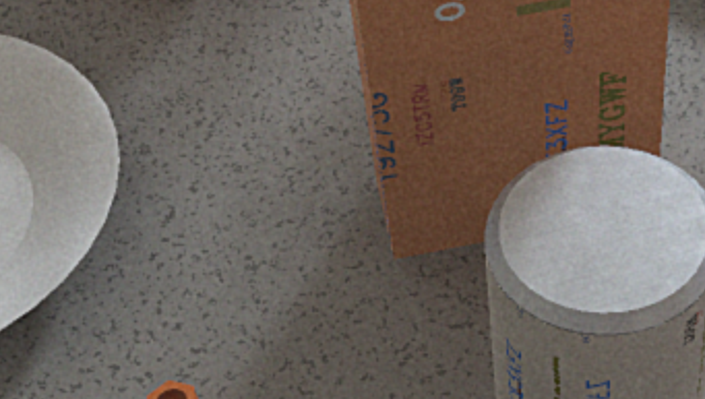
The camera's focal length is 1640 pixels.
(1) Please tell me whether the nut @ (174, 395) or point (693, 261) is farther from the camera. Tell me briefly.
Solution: I'd go with the nut @ (174, 395).
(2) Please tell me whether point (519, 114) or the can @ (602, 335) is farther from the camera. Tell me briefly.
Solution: I'd go with point (519, 114).
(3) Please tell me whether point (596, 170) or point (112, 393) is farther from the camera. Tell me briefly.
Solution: I'd go with point (112, 393).
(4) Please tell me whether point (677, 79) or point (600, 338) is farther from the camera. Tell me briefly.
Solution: I'd go with point (677, 79).
